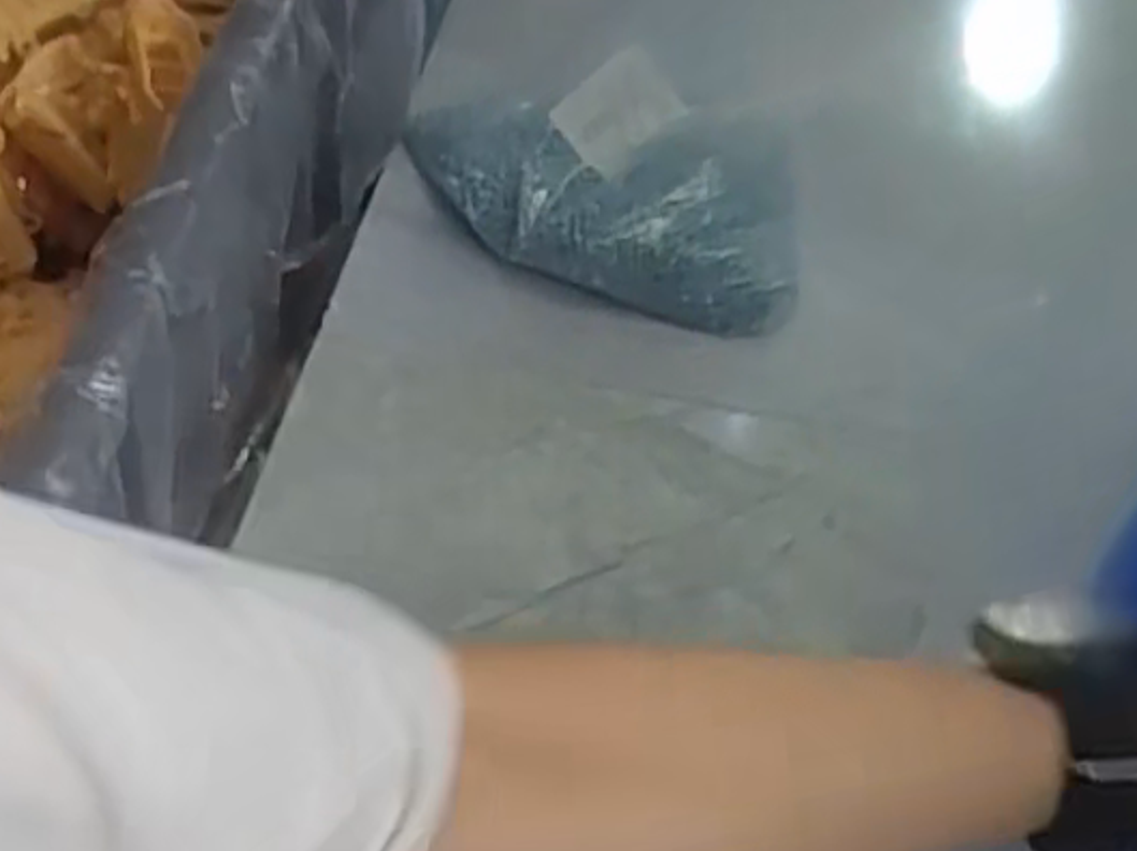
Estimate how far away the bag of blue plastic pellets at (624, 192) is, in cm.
60.2
